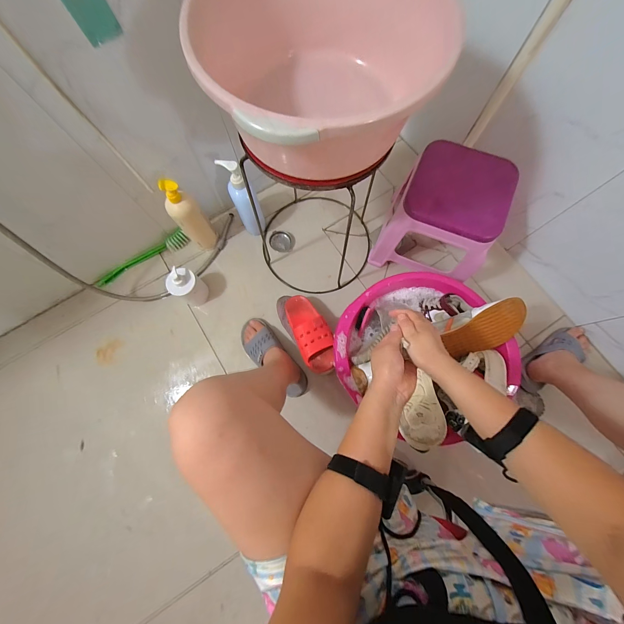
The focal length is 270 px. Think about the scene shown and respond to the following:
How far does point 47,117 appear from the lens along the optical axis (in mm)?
510

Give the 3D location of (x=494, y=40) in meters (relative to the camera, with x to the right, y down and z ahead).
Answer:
(0.407, -0.605, 0.609)

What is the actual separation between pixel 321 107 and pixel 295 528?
661 millimetres

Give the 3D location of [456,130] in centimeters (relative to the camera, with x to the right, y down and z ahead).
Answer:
(41.0, -51.5, 77.4)

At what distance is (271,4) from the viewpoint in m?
0.41

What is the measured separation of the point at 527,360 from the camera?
2.561ft

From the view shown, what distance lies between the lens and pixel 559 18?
0.51 m

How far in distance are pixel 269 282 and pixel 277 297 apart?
6.0cm

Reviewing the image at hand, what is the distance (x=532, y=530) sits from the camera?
15.55 inches

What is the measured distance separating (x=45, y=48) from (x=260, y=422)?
0.67 m

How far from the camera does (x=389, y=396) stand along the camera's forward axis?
0.38 metres

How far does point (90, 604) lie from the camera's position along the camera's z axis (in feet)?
2.30

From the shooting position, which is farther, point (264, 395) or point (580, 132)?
point (580, 132)

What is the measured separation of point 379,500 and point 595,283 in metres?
0.82

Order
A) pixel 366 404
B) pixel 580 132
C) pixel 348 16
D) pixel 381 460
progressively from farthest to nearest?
1. pixel 580 132
2. pixel 348 16
3. pixel 366 404
4. pixel 381 460

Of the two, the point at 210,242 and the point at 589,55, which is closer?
the point at 589,55

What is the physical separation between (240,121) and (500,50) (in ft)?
2.26

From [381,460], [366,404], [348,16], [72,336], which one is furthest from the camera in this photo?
[72,336]

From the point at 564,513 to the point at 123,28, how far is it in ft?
3.05

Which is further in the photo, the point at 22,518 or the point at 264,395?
the point at 22,518

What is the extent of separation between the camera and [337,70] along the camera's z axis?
47.5cm

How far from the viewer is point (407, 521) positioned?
41.9 centimetres

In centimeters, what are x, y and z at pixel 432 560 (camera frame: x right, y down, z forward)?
(15.0, 30.8, 33.8)
